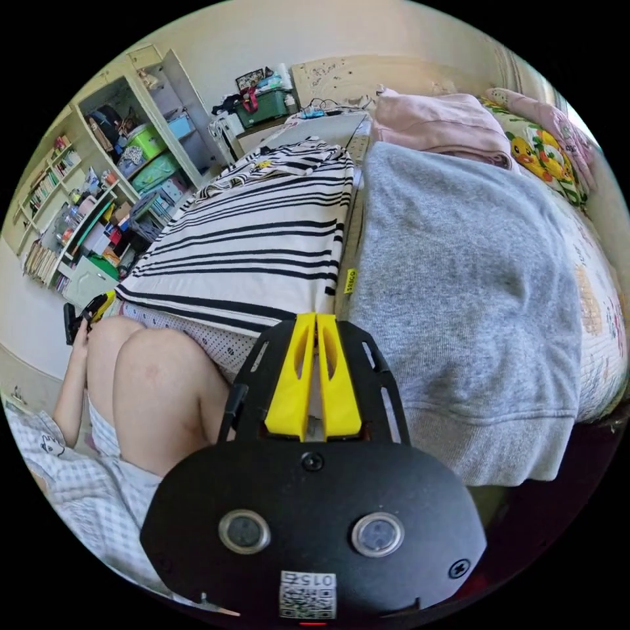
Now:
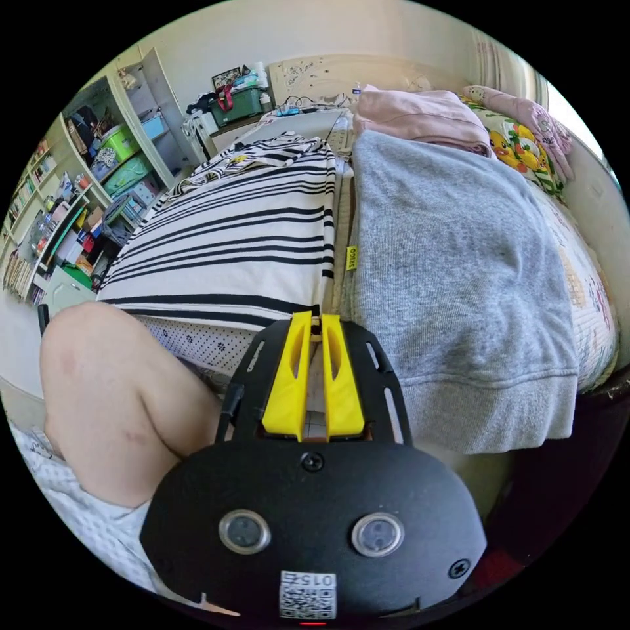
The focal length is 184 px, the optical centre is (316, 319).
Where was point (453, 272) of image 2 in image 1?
[449, 301]
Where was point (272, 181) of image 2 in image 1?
[290, 191]
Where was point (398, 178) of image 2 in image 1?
[406, 196]
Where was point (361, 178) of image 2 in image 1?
[369, 195]
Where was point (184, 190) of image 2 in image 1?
[210, 194]
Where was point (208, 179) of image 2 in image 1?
[232, 184]
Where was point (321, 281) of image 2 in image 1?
[323, 297]
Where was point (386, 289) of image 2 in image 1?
[377, 316]
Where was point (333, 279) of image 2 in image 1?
[334, 297]
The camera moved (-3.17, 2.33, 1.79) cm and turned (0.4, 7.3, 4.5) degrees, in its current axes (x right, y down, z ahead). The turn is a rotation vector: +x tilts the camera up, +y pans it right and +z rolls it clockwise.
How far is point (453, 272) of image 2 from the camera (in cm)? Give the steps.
In image 1: (449, 301)
Lens distortion: too large to triangulate
Estimated depth ≈ 16.5 cm
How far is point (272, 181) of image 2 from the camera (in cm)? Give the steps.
In image 1: (290, 191)
Lens distortion: too large to triangulate
Estimated depth ≈ 36.3 cm
